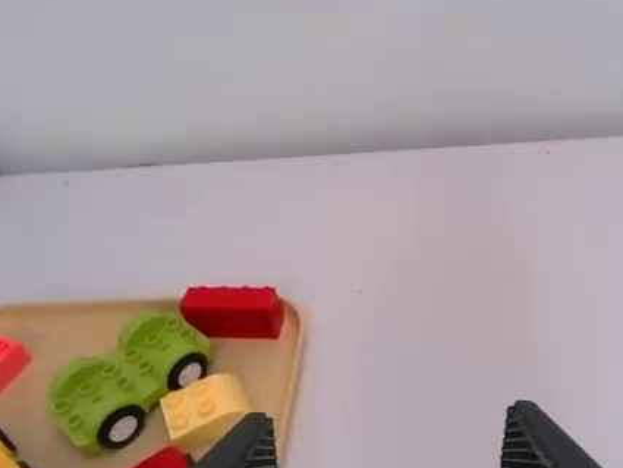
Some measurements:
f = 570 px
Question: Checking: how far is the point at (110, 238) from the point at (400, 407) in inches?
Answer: 12.4

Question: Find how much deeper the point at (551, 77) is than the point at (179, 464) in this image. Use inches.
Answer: 7.8

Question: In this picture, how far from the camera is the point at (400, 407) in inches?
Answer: 13.6

